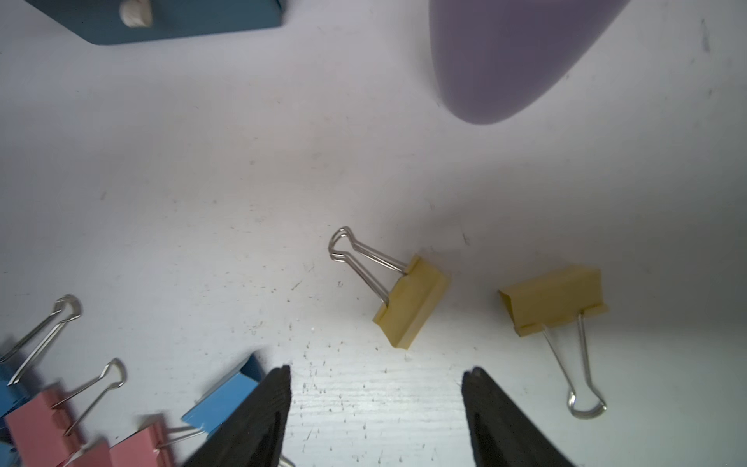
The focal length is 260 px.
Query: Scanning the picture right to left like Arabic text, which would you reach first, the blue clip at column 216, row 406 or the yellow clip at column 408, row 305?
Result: the yellow clip
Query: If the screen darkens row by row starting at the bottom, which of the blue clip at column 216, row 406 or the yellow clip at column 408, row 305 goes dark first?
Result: the blue clip
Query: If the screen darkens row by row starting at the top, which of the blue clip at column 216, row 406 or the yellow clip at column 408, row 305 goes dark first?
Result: the yellow clip
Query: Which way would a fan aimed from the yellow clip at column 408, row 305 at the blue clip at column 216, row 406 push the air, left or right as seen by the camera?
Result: left
